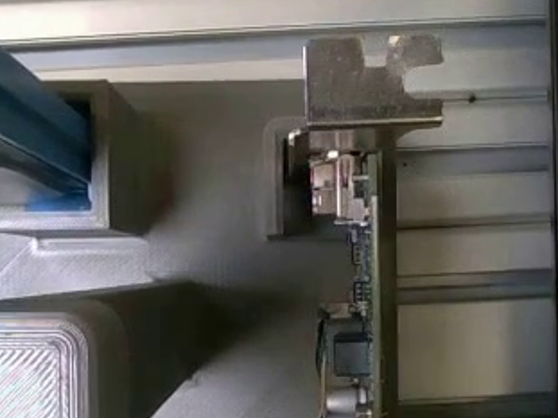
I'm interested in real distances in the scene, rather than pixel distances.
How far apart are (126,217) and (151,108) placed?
4.4 cm

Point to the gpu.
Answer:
[361, 302]

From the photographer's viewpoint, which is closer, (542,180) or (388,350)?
(388,350)

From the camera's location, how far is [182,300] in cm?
20.9

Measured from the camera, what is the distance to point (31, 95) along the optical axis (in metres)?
0.148

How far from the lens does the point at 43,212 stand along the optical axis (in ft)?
0.603

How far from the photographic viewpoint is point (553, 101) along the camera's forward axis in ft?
0.689

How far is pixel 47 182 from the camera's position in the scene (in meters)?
0.176

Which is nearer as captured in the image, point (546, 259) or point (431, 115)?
point (431, 115)

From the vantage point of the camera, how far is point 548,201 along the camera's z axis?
0.223 m

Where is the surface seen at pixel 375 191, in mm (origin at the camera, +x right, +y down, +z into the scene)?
(19, -3, 139)

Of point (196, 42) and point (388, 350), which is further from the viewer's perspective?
point (196, 42)

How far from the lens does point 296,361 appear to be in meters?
0.216

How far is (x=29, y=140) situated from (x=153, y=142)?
0.249 feet

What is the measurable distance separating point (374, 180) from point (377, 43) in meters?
0.100

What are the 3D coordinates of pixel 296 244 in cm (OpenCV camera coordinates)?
(0.6, 1.1, 22.0)

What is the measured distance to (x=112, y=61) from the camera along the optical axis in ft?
0.760
